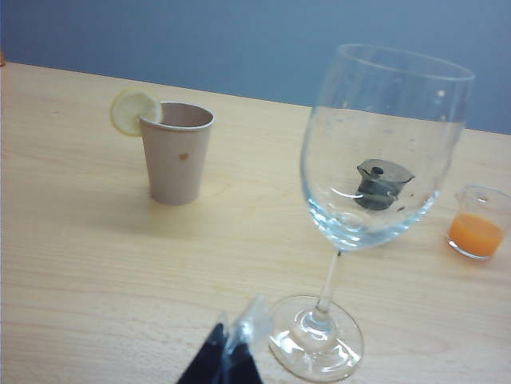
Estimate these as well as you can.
Q1. Suppose the goblet and the beige cup swapped spots. In the image, which side of the goblet would the beige cup then be on: left or right?
A1. right

Q2. In a left-right flipped copy of this picture, which side would the goblet be on relative to the beige cup, left or right?
A2. left

Q3. Leaving out the nearer of the goblet and the beige cup to the camera, is the beige cup the one left?
A3. yes

